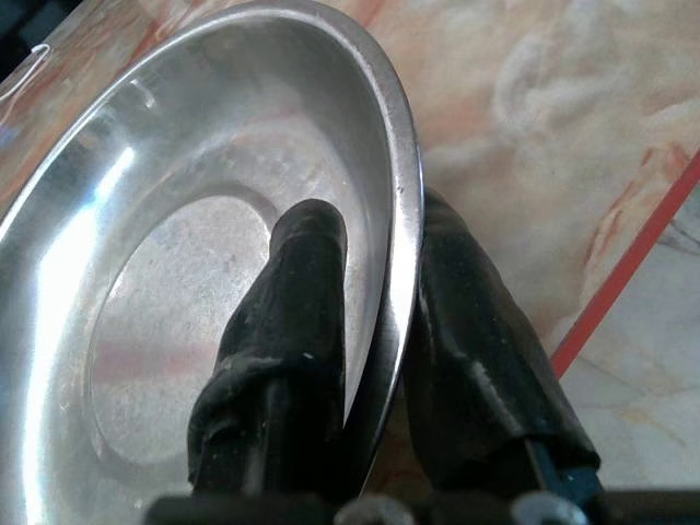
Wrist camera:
[request] Need to know the nearer one: the surface at x=532, y=284 or the surface at x=196, y=289.
[reply] surface at x=532, y=284
[request] Would the surface at x=67, y=462 be more than 4 inches from the camera in this shot?
[reply] yes
[request] Straight-line distance, the surface at x=196, y=289 to the surface at x=551, y=340? I need it in inches. No need to be exact. Leave out the unit.
[reply] 4
[request] Given the surface at x=416, y=211 and the surface at x=551, y=340, return the one closer to the camera.
[reply] surface at x=416, y=211
[request] Which is closest to the camera between the surface at x=681, y=113 and the surface at x=388, y=336?
[reply] surface at x=388, y=336
